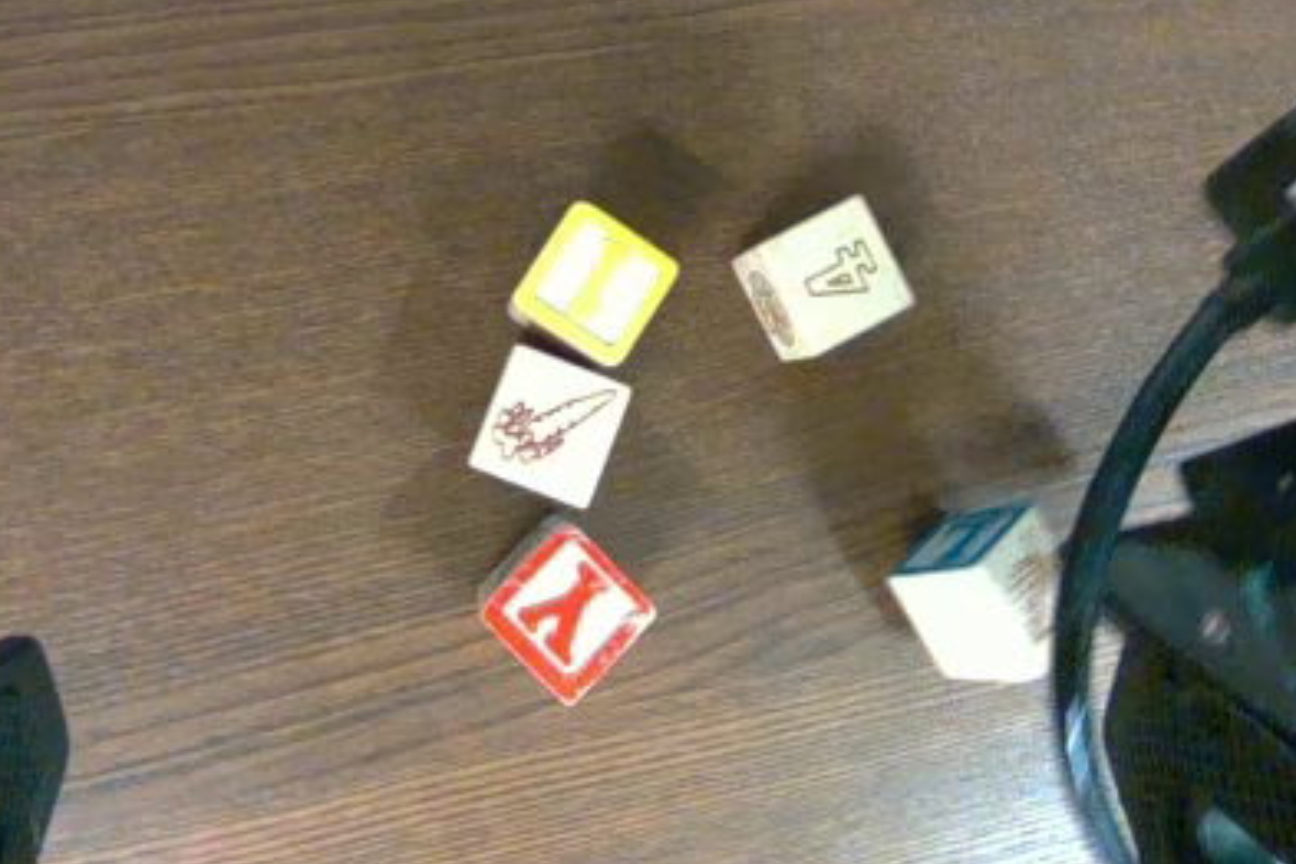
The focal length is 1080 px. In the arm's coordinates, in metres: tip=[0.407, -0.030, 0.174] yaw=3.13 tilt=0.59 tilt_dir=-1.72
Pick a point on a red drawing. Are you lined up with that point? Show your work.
Red drawing: at (519, 443)
Going straight down, the gripper lands at: (527, 539)
Gap right in the picture: about -0.002 m
Gap up in the picture: about 0.023 m
Picture right, in the arm's axes = (cos(yaw), sin(yaw)) = (cos(3.13), sin(3.13)) = (-1.000, 0.012)
Picture up, in the arm's axes = (-sin(yaw), cos(yaw)) = (-0.012, -1.000)
Move = gap right * picture right + gap up * picture up = -0.002 * (-1.000, 0.012) + 0.023 * (-0.012, -1.000) = (0.002, -0.023) m
Goal = tip + move = (0.407, -0.030) + (0.002, -0.023) = (0.409, -0.053) m
Distance to move = sqrt(0.002^2 + (-0.023)^2) = 0.023 m
Lined up (within 0.02 m)? 0.023 >= 0.02, so no
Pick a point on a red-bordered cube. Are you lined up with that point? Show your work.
Red-bordered cube: at (565, 608)
Going straight down, the gripper lands at: (527, 539)
Gap right in the picture: about 0.009 m
Gap up in the picture: about -0.015 m
Picture right, in the arm's axes = (cos(yaw), sin(yaw)) = (cos(3.13), sin(3.13)) = (-1.000, 0.012)
Picture up, in the arm's axes = (-sin(yaw), cos(yaw)) = (-0.012, -1.000)
Move = gap right * picture right + gap up * picture up = 0.009 * (-1.000, 0.012) + (-0.015) * (-0.012, -1.000) = (-0.009, 0.015) m
Goal = tip + move = (0.407, -0.030) + (-0.009, 0.015) = (0.398, -0.015) m
Distance to move = sqrt((-0.009)^2 + 0.015^2) = 0.017 m
Lined up (within 0.02 m)? 0.017 < 0.02, so yes
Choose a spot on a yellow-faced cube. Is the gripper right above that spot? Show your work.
Yellow-faced cube: at (595, 288)
Going straight down, the gripper lands at: (527, 539)
Gap right in the picture: about 0.014 m
Gap up in the picture: about 0.059 m
Picture right, in the arm's axes = (cos(yaw), sin(yaw)) = (cos(3.13), sin(3.13)) = (-1.000, 0.012)
Picture up, in the arm's axes = (-sin(yaw), cos(yaw)) = (-0.012, -1.000)
Move = gap right * picture right + gap up * picture up = 0.014 * (-1.000, 0.012) + 0.059 * (-0.012, -1.000) = (-0.015, -0.059) m
Goal = tip + move = (0.407, -0.030) + (-0.015, -0.059) = (0.392, -0.089) m
Distance to move = sqrt((-0.015)^2 + (-0.059)^2) = 0.061 m
Lined up (within 0.02 m)? 0.061 >= 0.02, so no
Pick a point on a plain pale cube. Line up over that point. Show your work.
Plain pale cube: at (822, 278)
Going straight down, the gripper lands at: (527, 539)
Gap right in the picture: about 0.070 m
Gap up in the picture: about 0.063 m
Picture right, in the arm's axes = (cos(yaw), sin(yaw)) = (cos(3.13), sin(3.13)) = (-1.000, 0.012)
Picture up, in the arm's axes = (-sin(yaw), cos(yaw)) = (-0.012, -1.000)
Move = gap right * picture right + gap up * picture up = 0.070 * (-1.000, 0.012) + 0.063 * (-0.012, -1.000) = (-0.071, -0.062) m
Goal = tip + move = (0.407, -0.030) + (-0.071, -0.062) = (0.336, -0.092) m
Distance to move = sqrt((-0.071)^2 + (-0.062)^2) = 0.094 m
Lined up already (within 0.02 m)? 0.094 >= 0.02, so no
